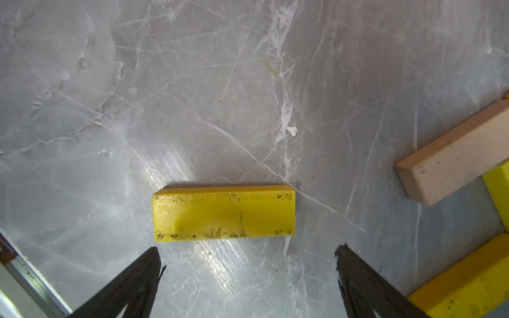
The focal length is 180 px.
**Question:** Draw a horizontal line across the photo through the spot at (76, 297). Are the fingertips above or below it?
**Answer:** above

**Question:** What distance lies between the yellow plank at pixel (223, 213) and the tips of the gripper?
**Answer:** 1.2 inches

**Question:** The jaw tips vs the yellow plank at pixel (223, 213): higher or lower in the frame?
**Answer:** lower

